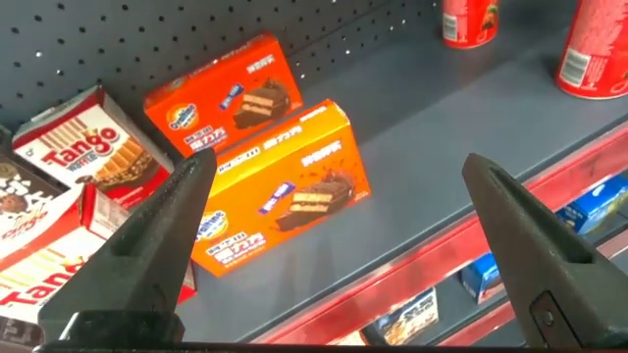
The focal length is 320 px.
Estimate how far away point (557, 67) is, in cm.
35.6
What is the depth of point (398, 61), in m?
0.448
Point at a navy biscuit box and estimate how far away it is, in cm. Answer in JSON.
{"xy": [583, 214], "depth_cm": 54.5}
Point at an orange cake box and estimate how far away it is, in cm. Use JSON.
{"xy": [290, 177], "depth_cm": 26.3}
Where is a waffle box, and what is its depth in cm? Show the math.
Pixel: (81, 141)
Edge pixels: (63, 181), (130, 120)
Size in the image = sqrt((130 - 63)^2 + (181 - 120)^2) = 91 px
True size ≈ 10.3 cm
Distance from the camera = focal length * true size / size in the image = 320 * 10.3 / 91 = 36.2 cm
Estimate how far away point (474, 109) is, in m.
0.355
